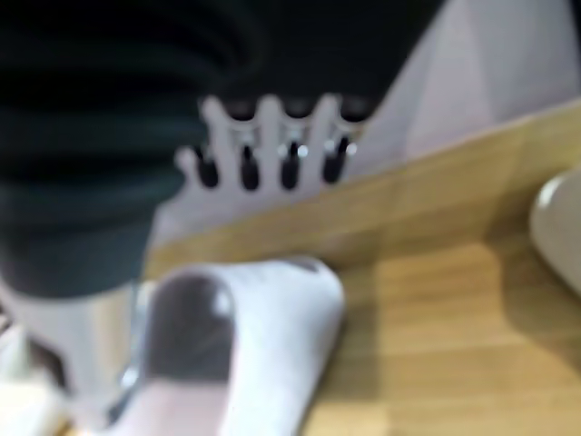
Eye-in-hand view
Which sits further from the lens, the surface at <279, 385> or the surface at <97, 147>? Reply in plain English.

The surface at <279, 385> lies farther out.

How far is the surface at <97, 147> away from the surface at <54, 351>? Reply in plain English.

Somewhere around 6.6 centimeters.

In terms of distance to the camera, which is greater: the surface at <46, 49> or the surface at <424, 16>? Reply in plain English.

The surface at <424, 16>, by depth.

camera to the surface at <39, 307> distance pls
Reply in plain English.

About 7.0 centimeters.

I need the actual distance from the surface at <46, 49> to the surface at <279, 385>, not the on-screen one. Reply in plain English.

Straight line: 14.0 centimeters.

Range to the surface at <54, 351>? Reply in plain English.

That's 8.1 centimeters.

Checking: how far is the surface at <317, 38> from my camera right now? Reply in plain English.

It's about 6.5 centimeters away.

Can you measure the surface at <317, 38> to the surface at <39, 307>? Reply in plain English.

I get 9.2 centimeters.

